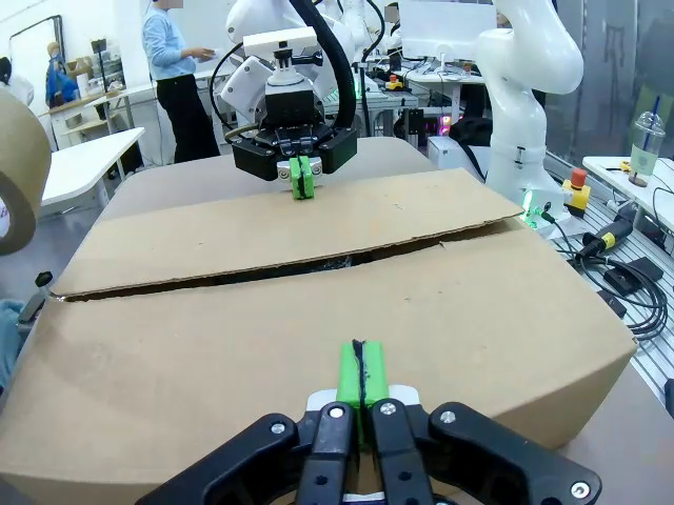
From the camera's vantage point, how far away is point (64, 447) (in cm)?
12.4

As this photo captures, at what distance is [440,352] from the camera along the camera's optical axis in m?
0.169

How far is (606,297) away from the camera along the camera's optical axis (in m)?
0.516

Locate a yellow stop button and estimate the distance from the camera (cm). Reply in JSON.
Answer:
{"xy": [574, 194], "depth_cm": 74.8}

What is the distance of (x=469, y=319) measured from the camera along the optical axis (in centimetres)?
18.7

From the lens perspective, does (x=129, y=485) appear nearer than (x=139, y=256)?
Yes

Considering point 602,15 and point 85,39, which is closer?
point 602,15

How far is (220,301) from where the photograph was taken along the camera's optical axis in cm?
21.1

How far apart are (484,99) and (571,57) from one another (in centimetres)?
199.2

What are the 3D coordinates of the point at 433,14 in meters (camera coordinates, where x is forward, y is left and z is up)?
(1.869, -0.585, 1.422)

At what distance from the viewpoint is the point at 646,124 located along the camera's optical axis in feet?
2.166

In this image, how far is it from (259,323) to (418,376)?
85mm

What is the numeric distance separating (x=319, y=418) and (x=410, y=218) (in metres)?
0.188

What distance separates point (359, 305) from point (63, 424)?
0.165m

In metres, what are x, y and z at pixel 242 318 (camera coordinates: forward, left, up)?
(0.197, 0.048, -0.033)

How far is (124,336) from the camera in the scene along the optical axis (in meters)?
0.189

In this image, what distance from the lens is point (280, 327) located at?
19.0 centimetres

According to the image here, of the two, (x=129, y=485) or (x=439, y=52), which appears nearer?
(x=129, y=485)
